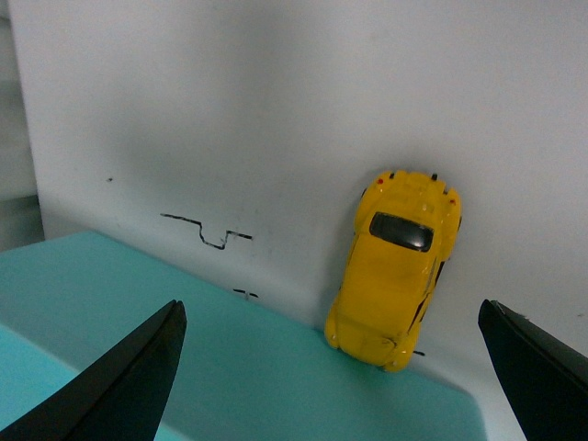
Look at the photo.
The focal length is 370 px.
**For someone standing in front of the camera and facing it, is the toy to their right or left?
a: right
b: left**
b

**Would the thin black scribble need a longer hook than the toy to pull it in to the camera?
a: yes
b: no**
a

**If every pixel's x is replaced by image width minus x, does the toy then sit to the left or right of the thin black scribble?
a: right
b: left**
b

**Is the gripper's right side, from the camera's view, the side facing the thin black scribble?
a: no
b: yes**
a

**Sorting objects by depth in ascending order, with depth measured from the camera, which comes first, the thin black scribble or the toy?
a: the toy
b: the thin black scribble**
a

